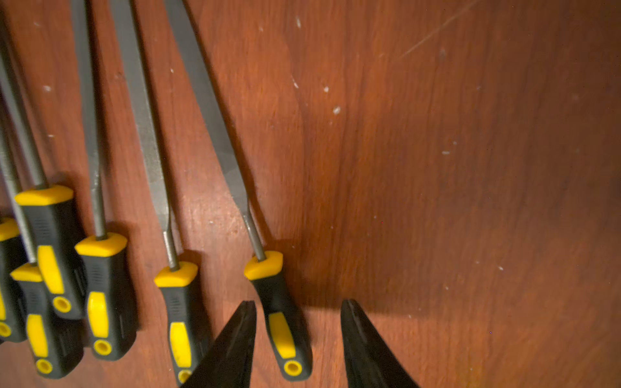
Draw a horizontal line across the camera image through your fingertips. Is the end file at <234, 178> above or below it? The end file at <234, 178> appears above the fingertips in the camera image.
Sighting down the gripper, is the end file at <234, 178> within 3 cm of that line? No
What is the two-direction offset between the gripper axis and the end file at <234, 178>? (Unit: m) Move 0.028 m left and 0.053 m up.
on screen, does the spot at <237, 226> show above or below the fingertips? In the image, the spot at <237, 226> is above the fingertips.
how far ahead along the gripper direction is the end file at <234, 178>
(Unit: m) Around 0.018 m forward.
